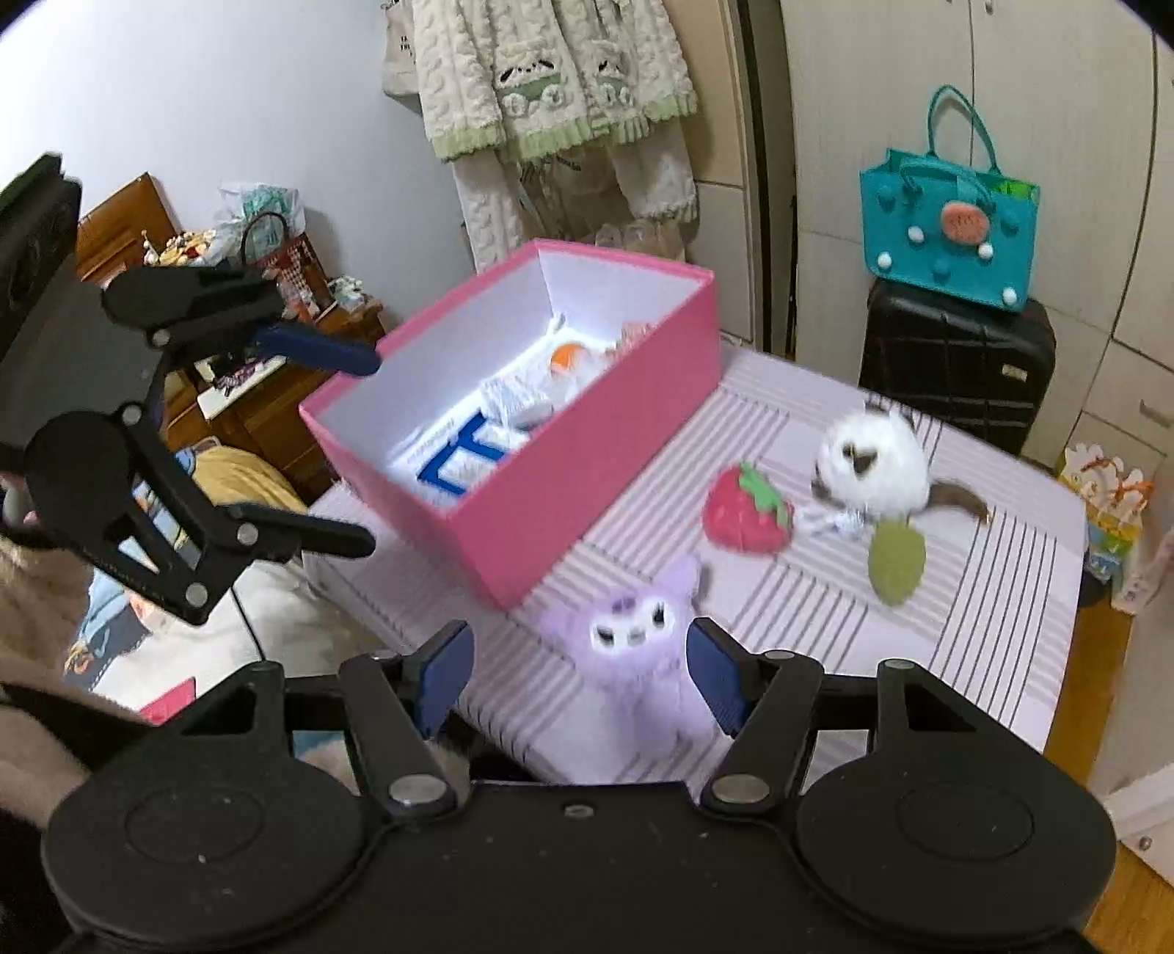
If a lamp at the camera lit two equally pale objects, which would get less light, the orange-and-white toy or the green plush @ (x=894, y=562)? Format: JSON
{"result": "the orange-and-white toy"}

If the camera focused exactly on the orange-and-white toy, would the purple plush @ (x=635, y=639) be blurred because it lies in front of the focus or behind the focus? Format: JSON
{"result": "in front of the focus"}

Would the part of the black suitcase @ (x=954, y=368) be in the half of this photo touching the neighbouring image if the neighbour went on the right? Format: JSON
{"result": "yes"}

If the camera rolled a full turn around its lens axis, which side of the image would the green plush @ (x=894, y=562) be on, right or left? Format: JSON
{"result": "right"}

